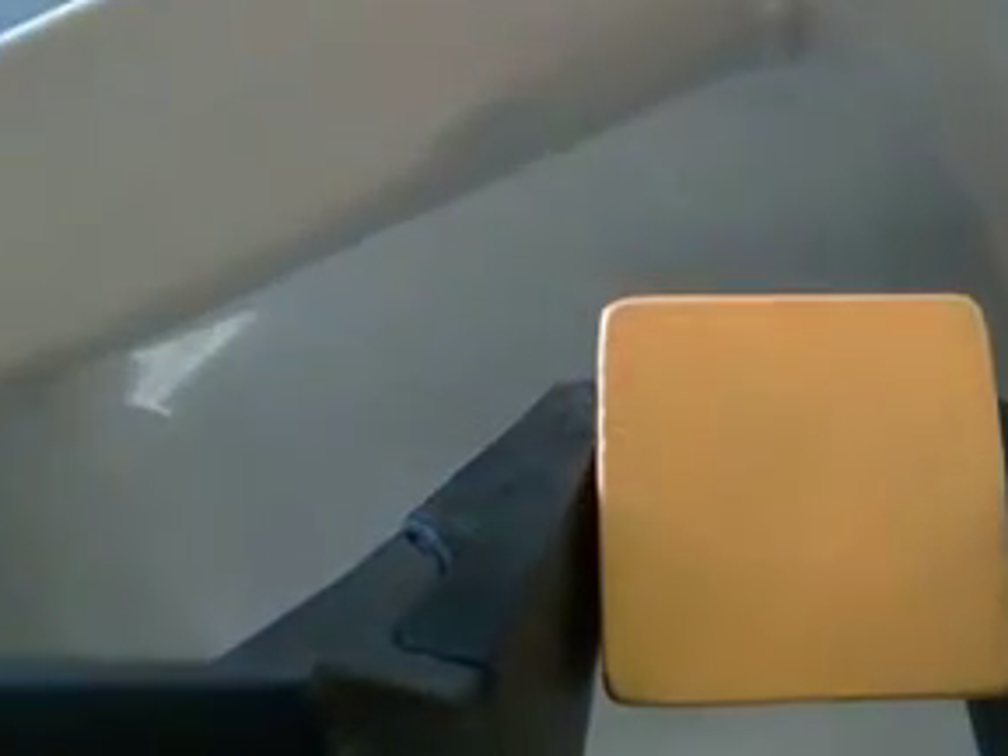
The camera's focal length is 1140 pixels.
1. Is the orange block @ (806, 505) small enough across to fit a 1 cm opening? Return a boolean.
False
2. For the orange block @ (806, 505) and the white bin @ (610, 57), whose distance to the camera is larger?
That would be the white bin.
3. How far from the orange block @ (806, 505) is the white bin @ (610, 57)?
Around 11.4 cm, point to point.
